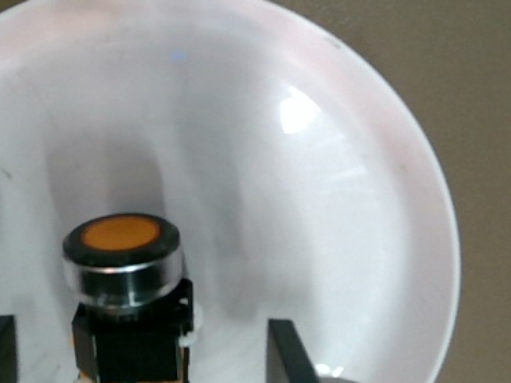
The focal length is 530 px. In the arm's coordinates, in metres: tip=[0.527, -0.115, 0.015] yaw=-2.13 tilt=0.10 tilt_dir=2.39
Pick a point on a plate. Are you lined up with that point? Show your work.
Plate: pixel (341, 160)
Spot straight below the gripper: (145, 340)
Offset right in the picture ≈ 0.061 m
Offset up in the picture ≈ 0.055 m
Picture right, in the arm's axes = (cos(yaw), sin(yaw)) = (cos(-2.13), sin(-2.13)) = (-0.531, -0.848)
Picture up, in the arm's axes = (-sin(yaw), cos(yaw)) = (0.848, -0.531)
Move = offset right · picture right + offset up · picture up = 0.061 · (-0.531, -0.848) + 0.055 · (0.848, -0.531) = (0.014, -0.081) m
Goal = tip + move = (0.527, -0.115) + (0.014, -0.081) = (0.541, -0.196) m
Length of the move = √(0.014² + (-0.081)²) = 0.082 m
Lined up (within 0.02 m)? 0.082 ≥ 0.02, so no
